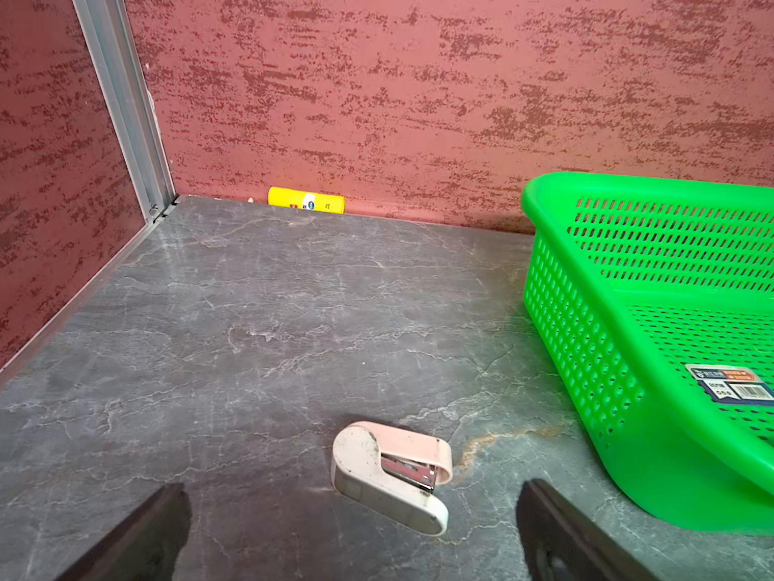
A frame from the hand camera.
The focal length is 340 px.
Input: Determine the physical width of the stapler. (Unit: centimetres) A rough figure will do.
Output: 6 cm
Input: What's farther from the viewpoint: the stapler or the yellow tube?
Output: the yellow tube
